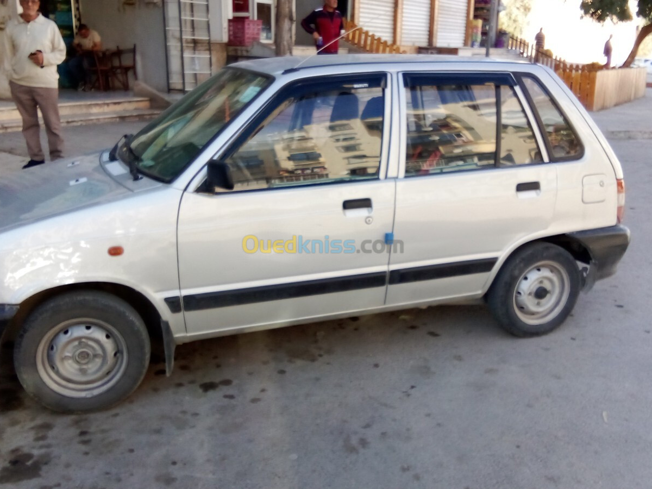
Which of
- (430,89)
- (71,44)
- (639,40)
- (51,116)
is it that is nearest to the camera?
(430,89)

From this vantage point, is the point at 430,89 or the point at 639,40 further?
the point at 639,40

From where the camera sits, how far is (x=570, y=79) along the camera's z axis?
17.6m

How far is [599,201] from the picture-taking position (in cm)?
434

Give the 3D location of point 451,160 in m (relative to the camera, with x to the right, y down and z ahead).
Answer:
(0.74, -0.49, 3.97)

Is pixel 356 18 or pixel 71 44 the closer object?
pixel 71 44

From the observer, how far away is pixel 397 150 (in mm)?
3785

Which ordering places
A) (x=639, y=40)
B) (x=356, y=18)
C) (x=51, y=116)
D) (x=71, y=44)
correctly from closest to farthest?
(x=51, y=116) → (x=71, y=44) → (x=356, y=18) → (x=639, y=40)

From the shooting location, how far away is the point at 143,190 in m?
3.39

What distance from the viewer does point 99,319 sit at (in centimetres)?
336

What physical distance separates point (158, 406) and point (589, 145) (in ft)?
10.0

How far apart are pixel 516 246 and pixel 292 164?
1526 mm

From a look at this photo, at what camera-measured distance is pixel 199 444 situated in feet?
10.7

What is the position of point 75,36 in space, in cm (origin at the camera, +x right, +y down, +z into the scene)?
(-524, -435, 1410)

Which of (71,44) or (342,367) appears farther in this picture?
(71,44)

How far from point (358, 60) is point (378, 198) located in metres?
0.88

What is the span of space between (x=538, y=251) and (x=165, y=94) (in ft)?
34.8

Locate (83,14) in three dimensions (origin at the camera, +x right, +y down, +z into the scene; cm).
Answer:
(-520, -494, 1449)

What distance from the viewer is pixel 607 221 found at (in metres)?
4.41

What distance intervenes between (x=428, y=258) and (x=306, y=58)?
4.59 ft

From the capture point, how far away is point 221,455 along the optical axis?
10.4 ft

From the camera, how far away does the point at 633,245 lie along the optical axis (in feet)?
21.2

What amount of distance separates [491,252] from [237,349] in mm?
1687
